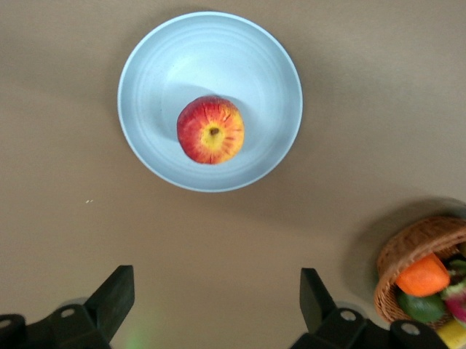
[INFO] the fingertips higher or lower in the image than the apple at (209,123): lower
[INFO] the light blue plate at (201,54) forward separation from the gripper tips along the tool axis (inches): 5.9
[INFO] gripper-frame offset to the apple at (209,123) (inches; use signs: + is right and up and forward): (-0.6, +4.1, +4.7)
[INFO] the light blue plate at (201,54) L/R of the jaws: left
